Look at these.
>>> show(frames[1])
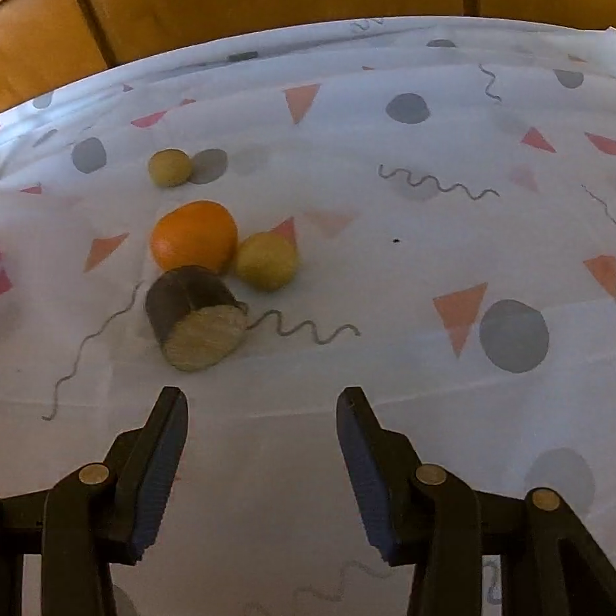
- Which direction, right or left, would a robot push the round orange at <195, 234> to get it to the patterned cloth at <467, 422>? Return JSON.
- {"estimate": "right"}
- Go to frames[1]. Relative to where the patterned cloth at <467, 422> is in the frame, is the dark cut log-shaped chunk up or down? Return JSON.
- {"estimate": "up"}
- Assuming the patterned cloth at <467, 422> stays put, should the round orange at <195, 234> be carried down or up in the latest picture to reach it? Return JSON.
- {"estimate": "down"}
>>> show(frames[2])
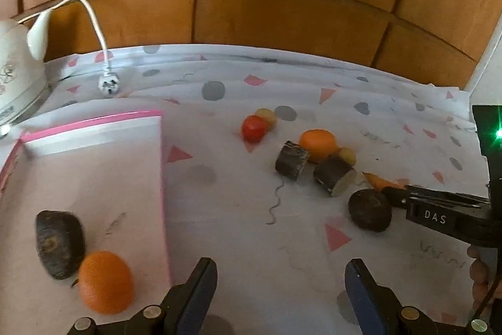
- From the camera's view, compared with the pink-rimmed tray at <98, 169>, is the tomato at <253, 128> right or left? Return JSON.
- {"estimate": "right"}
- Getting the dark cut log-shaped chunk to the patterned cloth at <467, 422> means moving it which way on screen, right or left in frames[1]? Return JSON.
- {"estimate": "right"}
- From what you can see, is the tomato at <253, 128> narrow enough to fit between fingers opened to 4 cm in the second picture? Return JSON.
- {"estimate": true}
